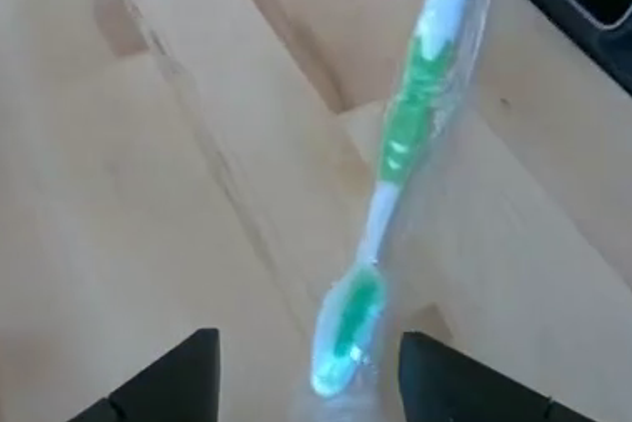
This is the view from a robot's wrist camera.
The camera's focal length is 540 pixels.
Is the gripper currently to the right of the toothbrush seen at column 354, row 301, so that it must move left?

No

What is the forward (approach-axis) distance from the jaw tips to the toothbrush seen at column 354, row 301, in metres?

0.029 m

